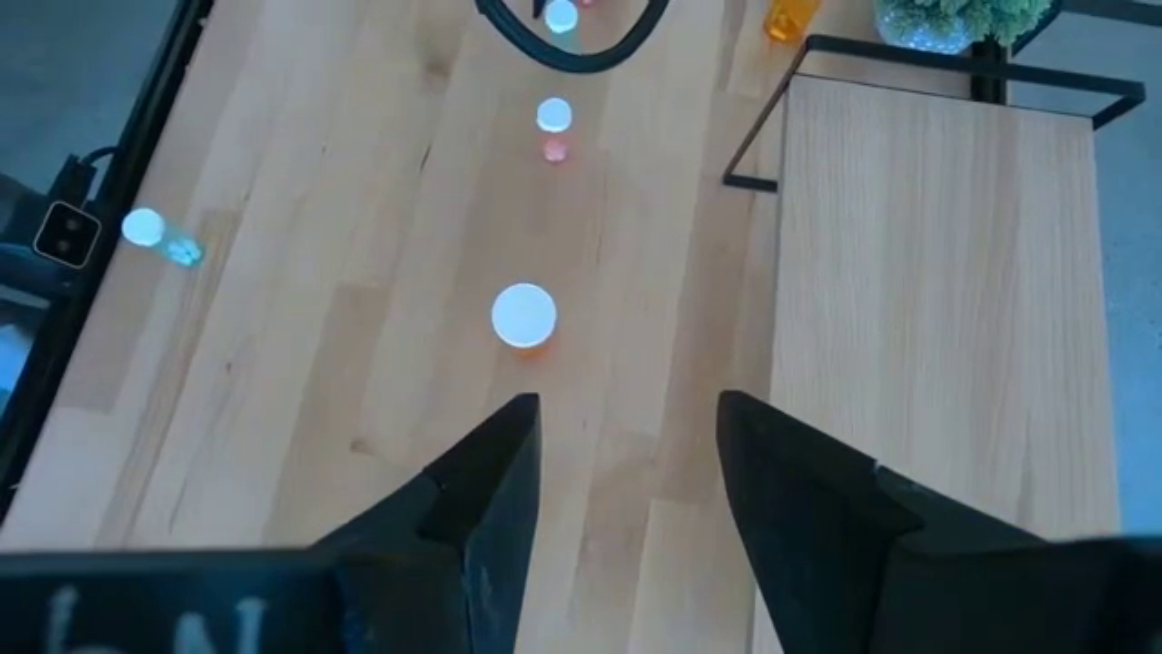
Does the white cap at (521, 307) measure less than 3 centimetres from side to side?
Nope

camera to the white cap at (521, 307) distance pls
0.419 metres

